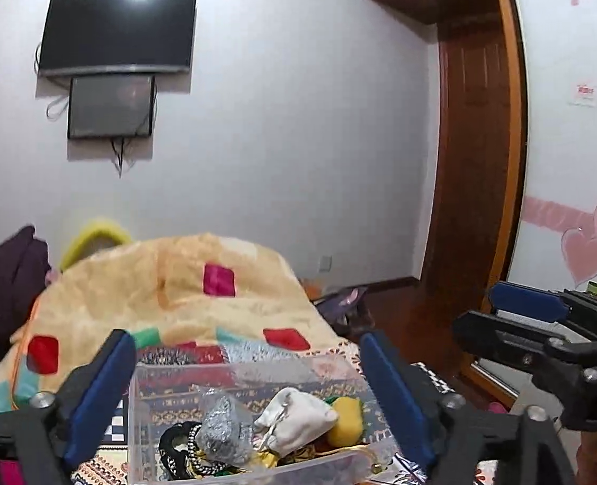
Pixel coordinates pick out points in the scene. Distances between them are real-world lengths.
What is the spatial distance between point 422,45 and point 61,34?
231.2 centimetres

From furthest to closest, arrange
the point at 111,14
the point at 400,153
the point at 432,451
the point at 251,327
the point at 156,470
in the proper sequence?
the point at 400,153 → the point at 111,14 → the point at 251,327 → the point at 156,470 → the point at 432,451

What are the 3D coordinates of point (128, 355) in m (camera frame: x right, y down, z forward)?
(-0.059, 0.040, 0.098)

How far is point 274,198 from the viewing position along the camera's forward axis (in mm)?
1754

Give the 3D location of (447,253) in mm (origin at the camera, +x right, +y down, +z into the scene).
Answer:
(1086, 76, 2182)

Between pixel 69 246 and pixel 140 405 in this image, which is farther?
pixel 69 246

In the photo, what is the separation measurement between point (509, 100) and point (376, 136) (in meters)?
0.944

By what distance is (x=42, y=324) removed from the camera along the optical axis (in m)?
0.531

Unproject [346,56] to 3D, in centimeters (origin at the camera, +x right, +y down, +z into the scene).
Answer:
(32.6, -110.6, 172.4)

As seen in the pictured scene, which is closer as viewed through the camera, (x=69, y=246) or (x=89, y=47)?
(x=89, y=47)

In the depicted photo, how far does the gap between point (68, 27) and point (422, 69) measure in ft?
7.371

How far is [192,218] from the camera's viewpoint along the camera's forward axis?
1.566 metres

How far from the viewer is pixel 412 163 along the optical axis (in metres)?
2.187

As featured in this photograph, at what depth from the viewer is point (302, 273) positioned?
198.0 centimetres

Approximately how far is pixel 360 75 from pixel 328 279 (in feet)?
4.294

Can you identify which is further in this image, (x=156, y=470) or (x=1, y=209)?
(x=1, y=209)

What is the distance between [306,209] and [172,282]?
1223 mm

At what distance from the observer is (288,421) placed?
0.237 meters

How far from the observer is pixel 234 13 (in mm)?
1359

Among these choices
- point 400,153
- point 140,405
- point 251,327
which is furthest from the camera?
point 400,153

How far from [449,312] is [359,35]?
1933 mm

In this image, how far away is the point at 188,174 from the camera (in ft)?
4.909

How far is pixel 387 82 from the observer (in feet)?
6.273
